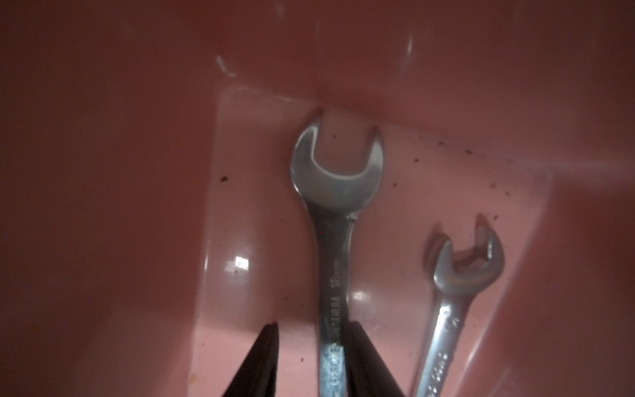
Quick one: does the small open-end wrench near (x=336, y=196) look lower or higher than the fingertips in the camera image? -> Higher
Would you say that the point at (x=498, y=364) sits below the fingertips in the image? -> Yes
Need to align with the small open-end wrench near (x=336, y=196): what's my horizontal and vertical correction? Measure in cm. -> Right: 0.8 centimeters; up: 5.0 centimeters
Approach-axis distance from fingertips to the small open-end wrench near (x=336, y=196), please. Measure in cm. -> About 1.6 centimeters
